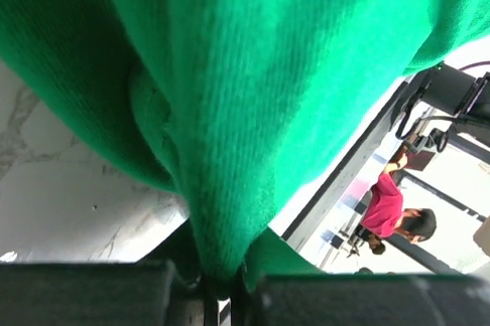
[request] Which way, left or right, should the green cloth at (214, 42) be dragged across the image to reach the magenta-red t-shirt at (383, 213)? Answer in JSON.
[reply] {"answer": "right"}
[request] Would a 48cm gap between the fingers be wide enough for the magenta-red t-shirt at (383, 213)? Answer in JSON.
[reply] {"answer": true}
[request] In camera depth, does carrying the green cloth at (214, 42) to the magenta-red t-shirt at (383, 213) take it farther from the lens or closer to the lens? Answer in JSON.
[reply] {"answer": "farther"}
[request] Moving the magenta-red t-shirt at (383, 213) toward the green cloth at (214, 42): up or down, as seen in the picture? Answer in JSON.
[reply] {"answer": "up"}
